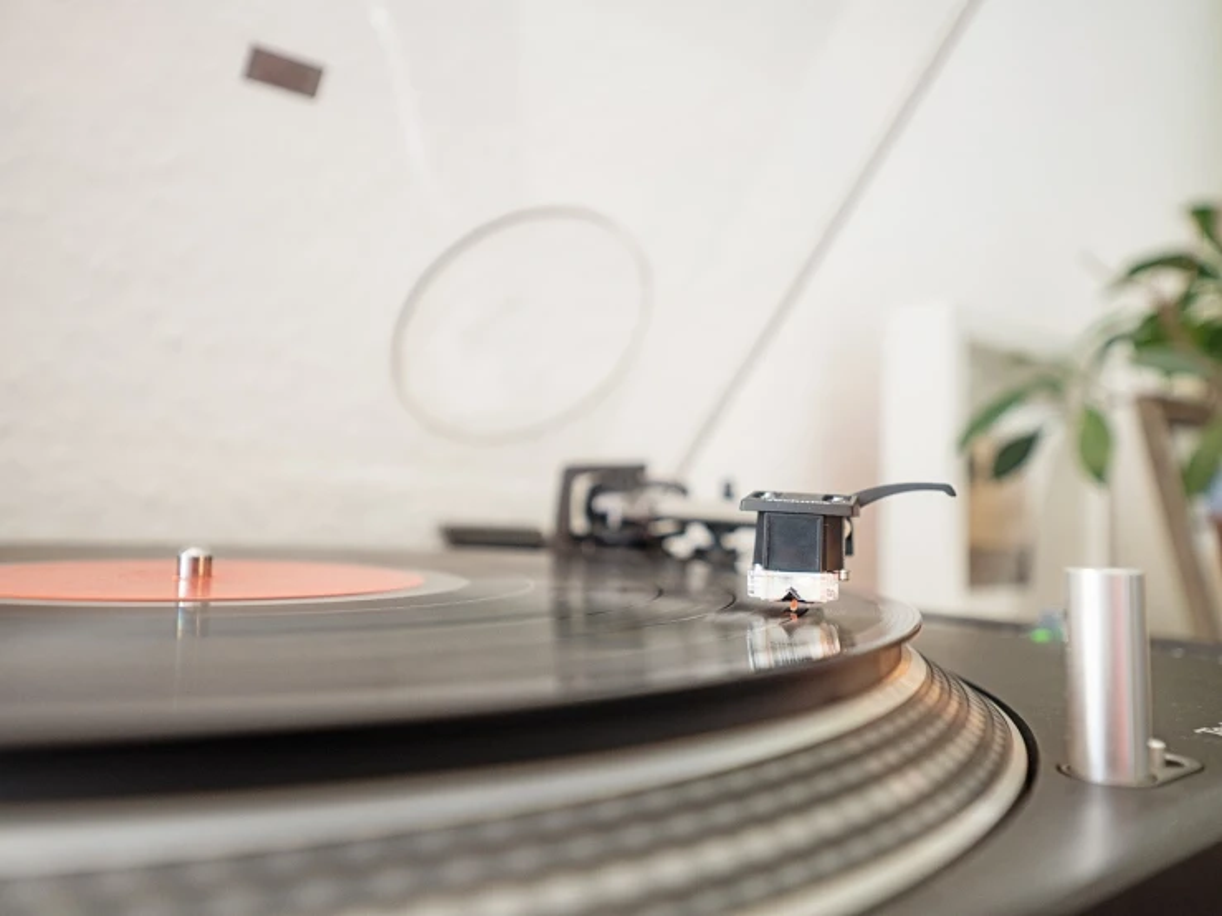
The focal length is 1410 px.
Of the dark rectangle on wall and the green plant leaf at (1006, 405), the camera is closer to the dark rectangle on wall.
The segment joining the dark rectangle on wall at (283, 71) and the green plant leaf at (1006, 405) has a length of 384 millimeters.
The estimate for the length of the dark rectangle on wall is 30 millimeters.
